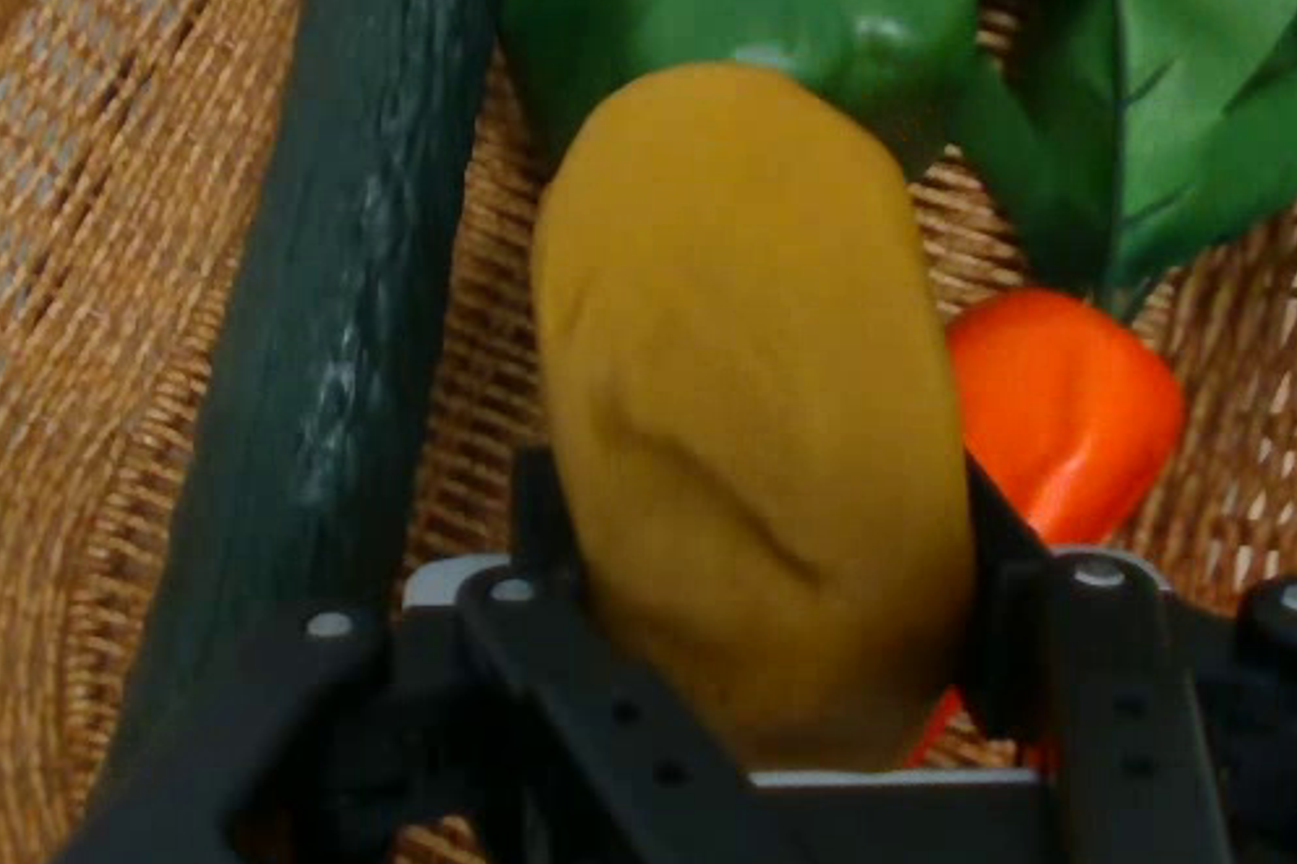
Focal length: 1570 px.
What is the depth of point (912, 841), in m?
0.114
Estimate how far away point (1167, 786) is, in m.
0.109
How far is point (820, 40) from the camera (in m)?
0.238
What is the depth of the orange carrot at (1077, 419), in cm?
24.4
